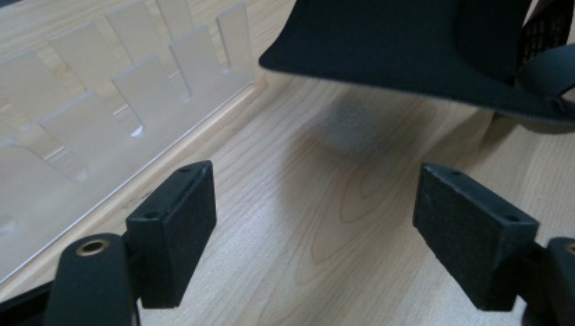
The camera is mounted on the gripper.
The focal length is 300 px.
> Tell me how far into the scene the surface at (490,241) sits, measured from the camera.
Its depth is about 7.5 cm.
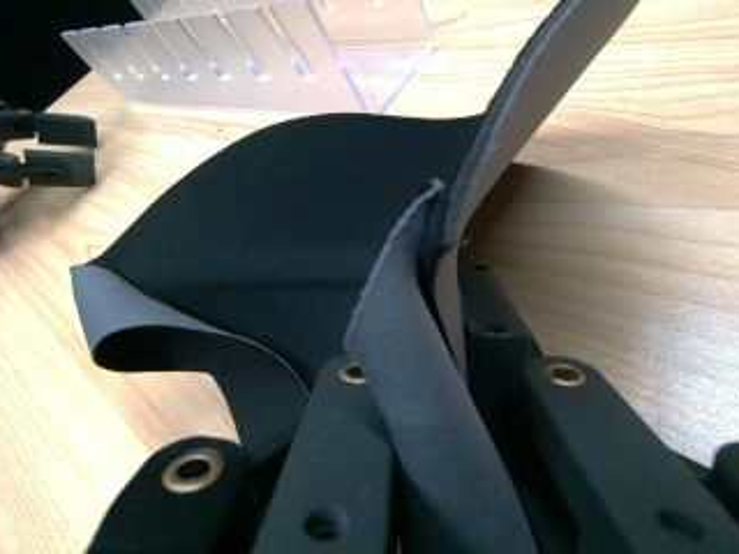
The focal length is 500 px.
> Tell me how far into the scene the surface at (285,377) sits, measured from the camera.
Its depth is about 18.1 cm.
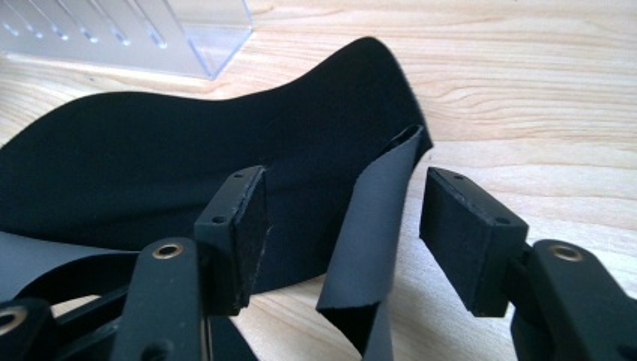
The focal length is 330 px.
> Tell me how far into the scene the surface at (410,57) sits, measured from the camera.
Its depth is about 20.8 cm.
